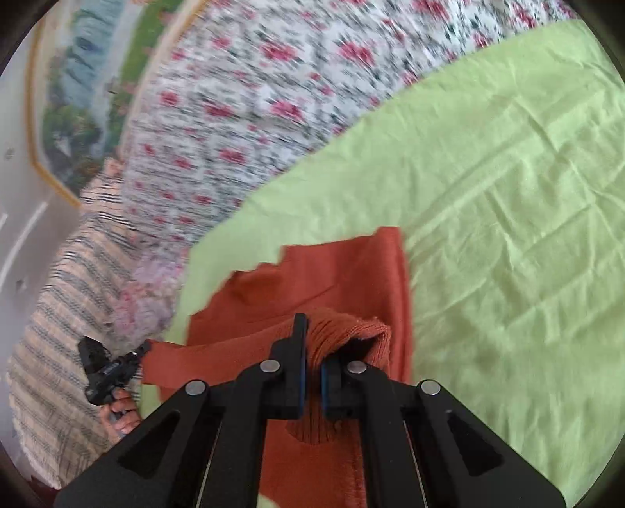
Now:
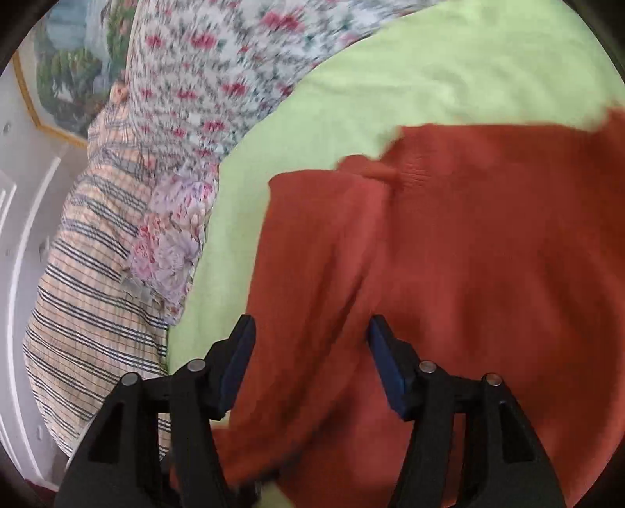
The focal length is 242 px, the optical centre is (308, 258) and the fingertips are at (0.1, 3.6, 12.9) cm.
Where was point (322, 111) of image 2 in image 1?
[255, 226]
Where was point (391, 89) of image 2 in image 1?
[290, 216]
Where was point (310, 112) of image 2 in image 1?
[249, 225]
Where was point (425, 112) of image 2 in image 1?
[302, 235]
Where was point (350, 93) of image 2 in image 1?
[271, 216]
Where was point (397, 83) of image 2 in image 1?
[294, 212]
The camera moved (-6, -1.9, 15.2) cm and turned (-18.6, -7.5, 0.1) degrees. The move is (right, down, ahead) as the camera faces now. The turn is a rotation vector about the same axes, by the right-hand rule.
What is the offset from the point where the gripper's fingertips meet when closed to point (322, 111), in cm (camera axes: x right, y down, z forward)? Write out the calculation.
Same point in image 1: (255, 226)
Lens distortion: too large to triangulate
Estimated depth ≈ 25.1 cm
Right of the camera ≈ 1.6 cm
Down from the camera ≈ -17.6 cm
From the fingertips = (right, down, depth) − fingertips = (1.6, -17.6, 25.1) − (0.1, 3.6, 12.9) = (1.5, -21.2, 12.2) cm
Between the fingers? no
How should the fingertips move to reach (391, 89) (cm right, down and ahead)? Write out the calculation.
Same point in image 1: (290, 216)
Lens distortion: too large to triangulate
Estimated depth ≈ 17.6 cm
Right of the camera ≈ 7.7 cm
Down from the camera ≈ -15.8 cm
From the fingertips = (right, down, depth) − fingertips = (7.7, -15.8, 17.6) − (0.1, 3.6, 12.9) = (7.6, -19.4, 4.7) cm
Between the fingers? no
